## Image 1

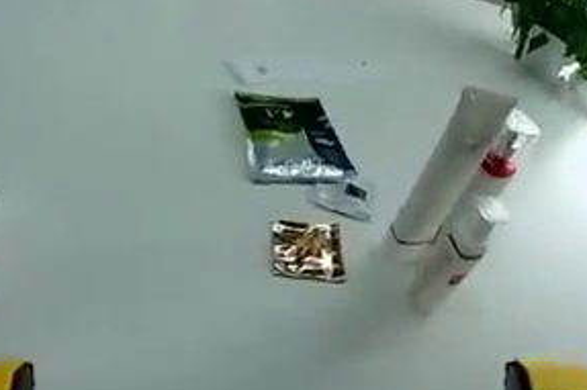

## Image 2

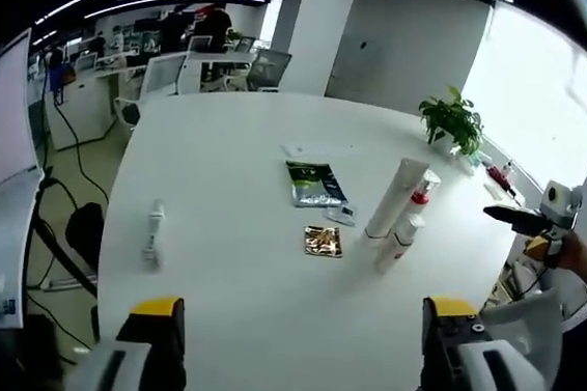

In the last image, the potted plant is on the right.
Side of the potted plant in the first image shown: right.
